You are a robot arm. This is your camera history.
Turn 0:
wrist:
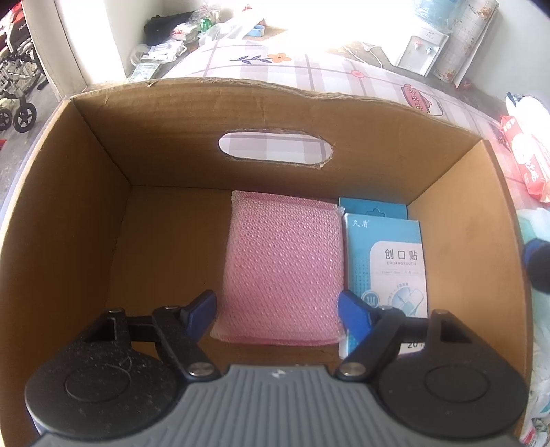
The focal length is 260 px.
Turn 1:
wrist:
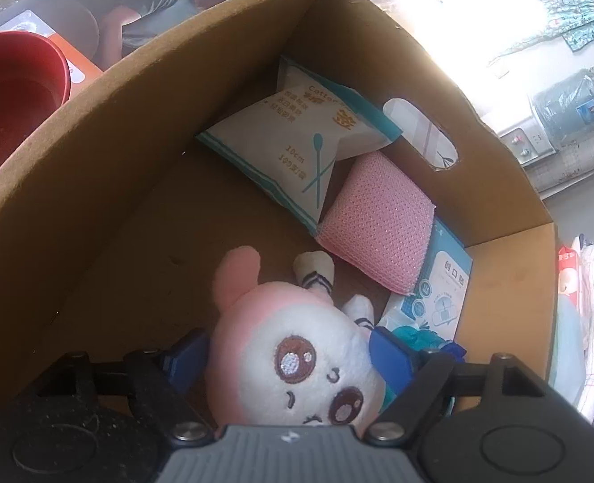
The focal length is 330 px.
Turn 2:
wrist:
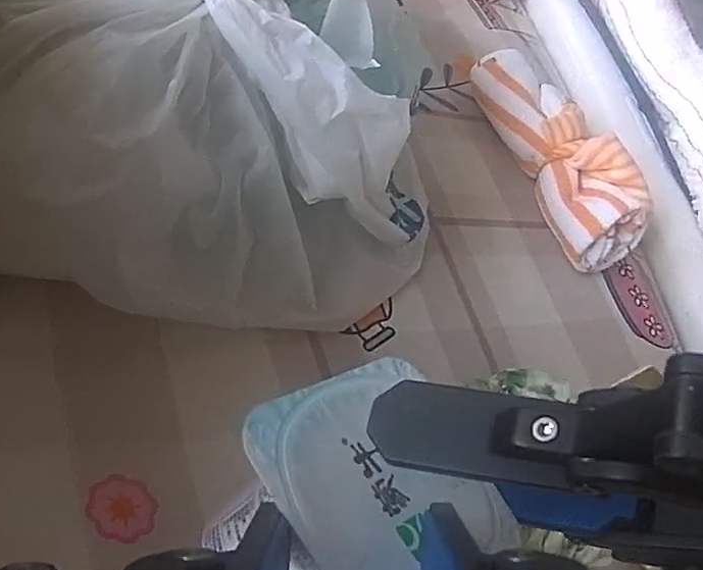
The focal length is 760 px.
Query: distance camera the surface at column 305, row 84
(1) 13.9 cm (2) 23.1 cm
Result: (2) 23.1 cm
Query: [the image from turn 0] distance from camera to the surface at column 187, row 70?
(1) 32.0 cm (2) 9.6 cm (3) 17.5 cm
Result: (1) 32.0 cm
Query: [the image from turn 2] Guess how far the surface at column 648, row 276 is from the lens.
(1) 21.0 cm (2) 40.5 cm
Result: (2) 40.5 cm
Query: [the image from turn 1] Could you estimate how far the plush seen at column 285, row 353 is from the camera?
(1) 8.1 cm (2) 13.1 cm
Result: (2) 13.1 cm
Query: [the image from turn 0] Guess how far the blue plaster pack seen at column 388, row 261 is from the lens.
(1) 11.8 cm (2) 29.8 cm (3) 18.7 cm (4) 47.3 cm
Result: (3) 18.7 cm
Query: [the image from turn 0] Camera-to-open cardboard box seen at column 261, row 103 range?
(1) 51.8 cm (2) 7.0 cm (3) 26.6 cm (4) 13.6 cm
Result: (4) 13.6 cm
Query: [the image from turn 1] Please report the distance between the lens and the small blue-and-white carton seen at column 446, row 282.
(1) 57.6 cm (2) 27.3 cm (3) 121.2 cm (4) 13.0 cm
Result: (2) 27.3 cm
